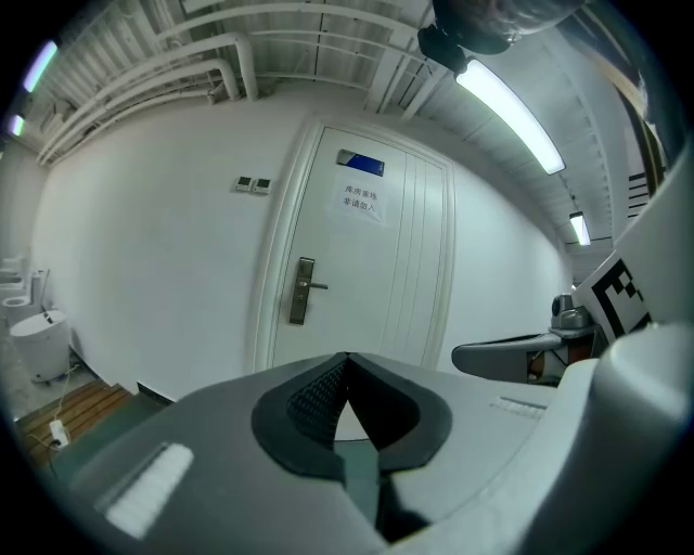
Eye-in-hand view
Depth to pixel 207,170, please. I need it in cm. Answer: Maybe 67.6 cm.
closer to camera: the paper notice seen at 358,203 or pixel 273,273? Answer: Pixel 273,273 is in front.
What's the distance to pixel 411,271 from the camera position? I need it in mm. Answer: Its depth is about 905 mm.
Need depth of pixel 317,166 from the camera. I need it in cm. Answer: It's about 81.5 cm away.
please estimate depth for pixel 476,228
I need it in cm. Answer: 102.9 cm or so.
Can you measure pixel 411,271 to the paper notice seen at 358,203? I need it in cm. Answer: Looks like 48.8 cm.
